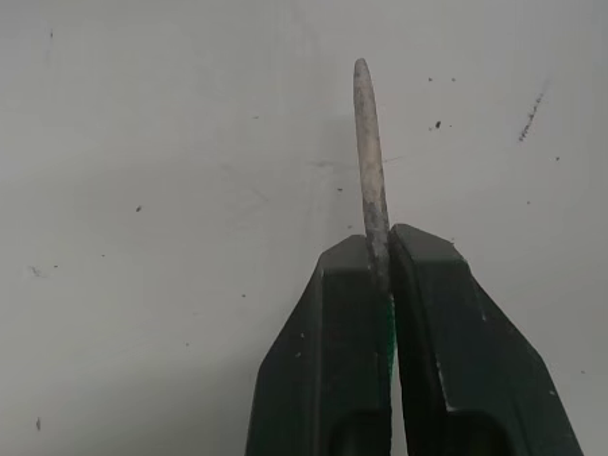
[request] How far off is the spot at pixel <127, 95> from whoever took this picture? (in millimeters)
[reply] Approximately 139 millimeters.
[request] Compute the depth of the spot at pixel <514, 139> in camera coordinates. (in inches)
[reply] It's roughly 5.1 inches from the lens.
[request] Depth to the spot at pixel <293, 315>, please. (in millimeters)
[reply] 76 millimeters, roughly.
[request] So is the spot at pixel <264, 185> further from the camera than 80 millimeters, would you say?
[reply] yep
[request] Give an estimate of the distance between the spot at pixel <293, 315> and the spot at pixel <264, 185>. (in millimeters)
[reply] About 58 millimeters.
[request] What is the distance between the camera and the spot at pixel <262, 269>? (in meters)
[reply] 0.121 meters or so.
